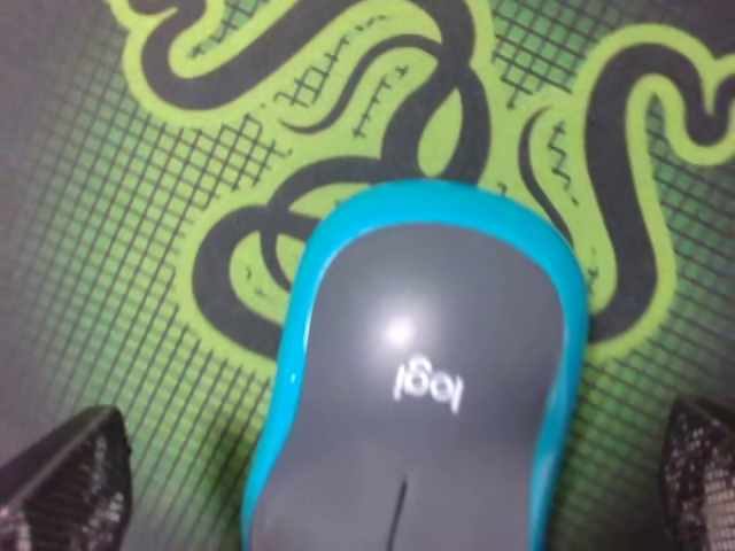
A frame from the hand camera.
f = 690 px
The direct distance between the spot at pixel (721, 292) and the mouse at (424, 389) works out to 68 mm.
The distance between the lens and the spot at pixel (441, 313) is 119 mm.
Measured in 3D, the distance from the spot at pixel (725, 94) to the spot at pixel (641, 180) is 22 mm.
